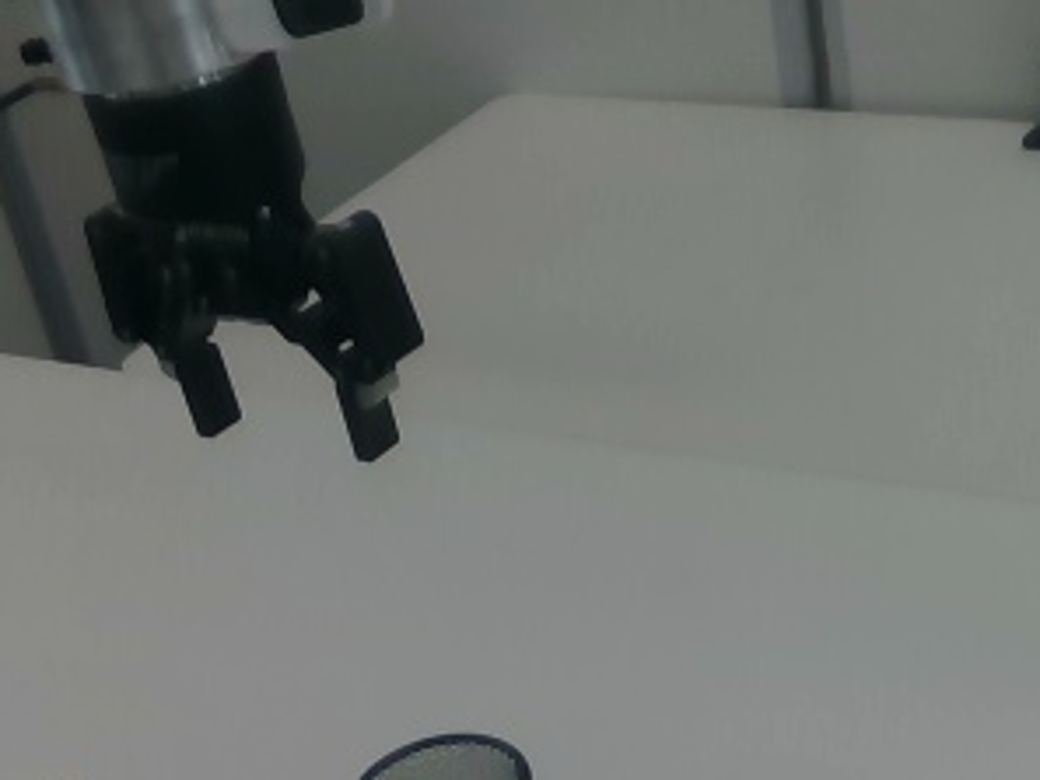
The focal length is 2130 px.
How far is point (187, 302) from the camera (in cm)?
87.4
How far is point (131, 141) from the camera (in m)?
0.808
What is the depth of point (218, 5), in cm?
78.2
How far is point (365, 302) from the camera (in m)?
0.833
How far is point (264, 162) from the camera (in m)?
0.824
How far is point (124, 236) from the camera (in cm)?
88.8
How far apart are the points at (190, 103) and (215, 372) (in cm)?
15.0
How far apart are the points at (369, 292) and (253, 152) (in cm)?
6.8
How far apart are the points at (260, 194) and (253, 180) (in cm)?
0.6
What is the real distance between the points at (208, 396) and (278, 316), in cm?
9.2
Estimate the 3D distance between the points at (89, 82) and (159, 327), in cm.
13.4
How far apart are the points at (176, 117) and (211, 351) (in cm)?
14.4
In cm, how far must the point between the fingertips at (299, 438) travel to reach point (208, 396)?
4.7
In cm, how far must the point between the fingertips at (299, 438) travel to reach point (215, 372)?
5.1
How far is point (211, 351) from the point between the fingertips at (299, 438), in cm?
5.6
